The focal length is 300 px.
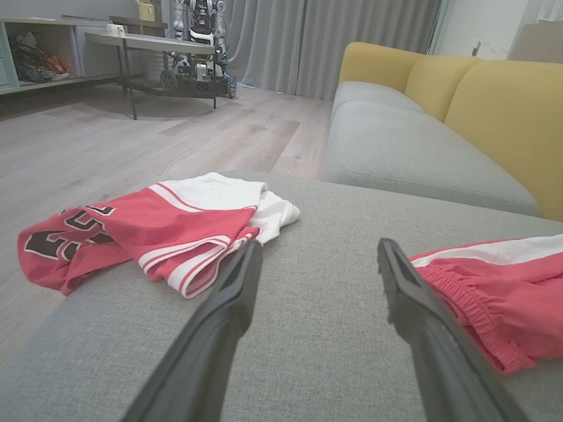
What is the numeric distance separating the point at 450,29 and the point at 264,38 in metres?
1.880

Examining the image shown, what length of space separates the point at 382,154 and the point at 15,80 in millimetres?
1943

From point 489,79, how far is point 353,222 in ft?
3.690

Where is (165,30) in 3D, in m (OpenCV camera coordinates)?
(-1.018, -1.584, 2.615)

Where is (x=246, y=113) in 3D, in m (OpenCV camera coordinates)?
(-0.270, -0.757, 2.307)

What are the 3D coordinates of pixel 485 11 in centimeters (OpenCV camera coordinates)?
(134.1, -132.8, 172.4)

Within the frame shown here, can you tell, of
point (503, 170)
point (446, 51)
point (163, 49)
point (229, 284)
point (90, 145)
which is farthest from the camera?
point (446, 51)

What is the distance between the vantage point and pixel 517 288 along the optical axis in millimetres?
245

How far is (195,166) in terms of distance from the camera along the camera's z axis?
140.0cm

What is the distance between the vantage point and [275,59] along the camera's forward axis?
323.1cm

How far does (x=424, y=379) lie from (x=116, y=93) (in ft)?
9.286

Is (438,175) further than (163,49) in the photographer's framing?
No

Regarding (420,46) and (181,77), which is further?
(420,46)

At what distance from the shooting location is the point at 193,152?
1.532 m

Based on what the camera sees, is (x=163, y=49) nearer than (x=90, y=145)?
No

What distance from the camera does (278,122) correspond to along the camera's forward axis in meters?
2.197

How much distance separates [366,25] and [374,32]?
0.114 m

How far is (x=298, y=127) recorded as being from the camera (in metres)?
2.144

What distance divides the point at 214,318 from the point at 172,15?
3.001 meters

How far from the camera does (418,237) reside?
0.377 metres

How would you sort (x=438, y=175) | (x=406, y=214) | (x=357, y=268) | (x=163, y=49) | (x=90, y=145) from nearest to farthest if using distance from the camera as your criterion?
(x=357, y=268) → (x=406, y=214) → (x=438, y=175) → (x=90, y=145) → (x=163, y=49)

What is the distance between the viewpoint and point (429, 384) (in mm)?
63

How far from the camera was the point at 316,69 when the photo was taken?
10.486 ft
